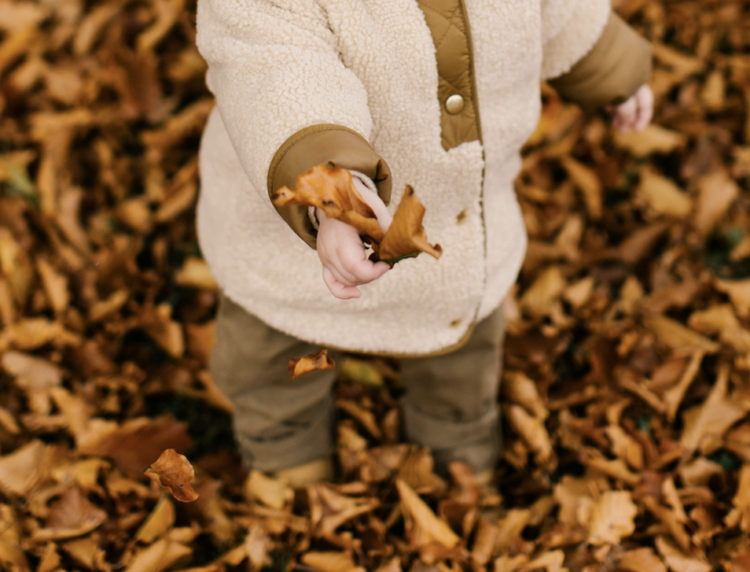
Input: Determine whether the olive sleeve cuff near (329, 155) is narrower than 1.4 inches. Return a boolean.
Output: False
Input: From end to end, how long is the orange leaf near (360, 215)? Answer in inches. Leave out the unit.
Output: 4.6
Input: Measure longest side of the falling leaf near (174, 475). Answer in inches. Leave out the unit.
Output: 1.9
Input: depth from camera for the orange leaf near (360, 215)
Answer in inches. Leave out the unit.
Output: 24.8
